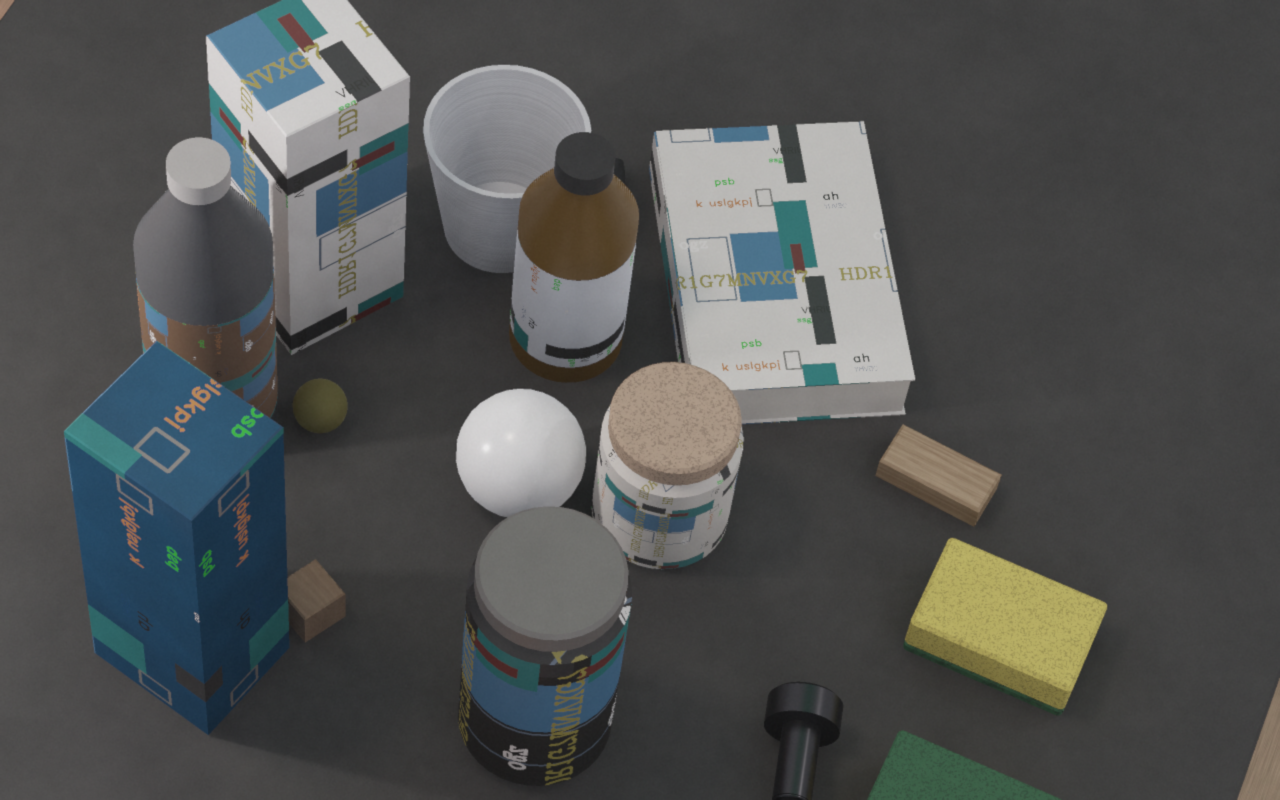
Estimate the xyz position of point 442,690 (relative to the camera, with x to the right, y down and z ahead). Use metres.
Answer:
(-0.099, 0.146, 1.556)

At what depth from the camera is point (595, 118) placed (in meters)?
1.760

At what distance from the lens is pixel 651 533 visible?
156.8 centimetres

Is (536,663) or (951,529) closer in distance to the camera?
(536,663)

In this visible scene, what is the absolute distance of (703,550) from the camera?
1.596 meters

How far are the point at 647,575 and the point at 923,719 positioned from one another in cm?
16.0

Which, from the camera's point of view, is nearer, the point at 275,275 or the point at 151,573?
the point at 151,573

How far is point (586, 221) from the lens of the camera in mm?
1558

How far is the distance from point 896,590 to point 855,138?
270 millimetres

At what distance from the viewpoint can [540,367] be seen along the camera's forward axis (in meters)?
1.655

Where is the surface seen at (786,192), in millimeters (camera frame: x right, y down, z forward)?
(80, -114, 1699)

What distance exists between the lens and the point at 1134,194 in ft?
5.782

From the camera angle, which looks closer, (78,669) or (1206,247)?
(78,669)

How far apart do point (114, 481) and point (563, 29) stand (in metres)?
0.519

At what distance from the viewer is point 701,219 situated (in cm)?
168.5

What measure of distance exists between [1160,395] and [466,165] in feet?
1.310

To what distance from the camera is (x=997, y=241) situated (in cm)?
173.6
